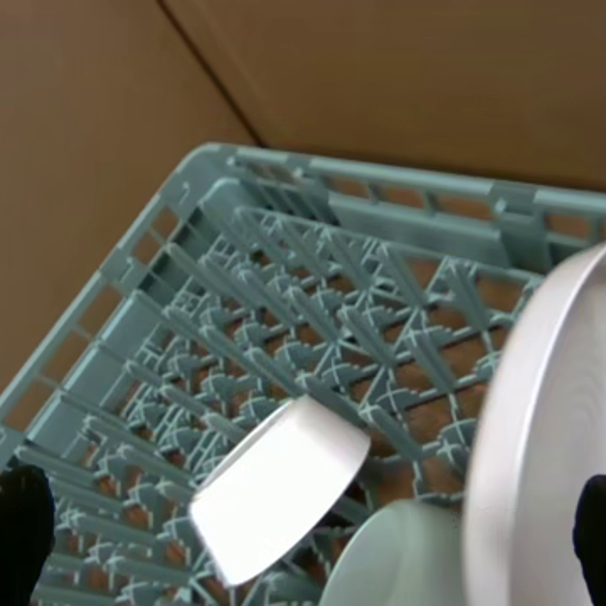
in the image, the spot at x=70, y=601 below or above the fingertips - Below
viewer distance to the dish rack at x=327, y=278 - 48.8 centimeters
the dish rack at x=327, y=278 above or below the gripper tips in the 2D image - Above
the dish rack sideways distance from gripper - Right by 0.9 centimeters
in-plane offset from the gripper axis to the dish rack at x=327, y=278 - Right by 0.9 centimeters; down by 12.3 centimeters
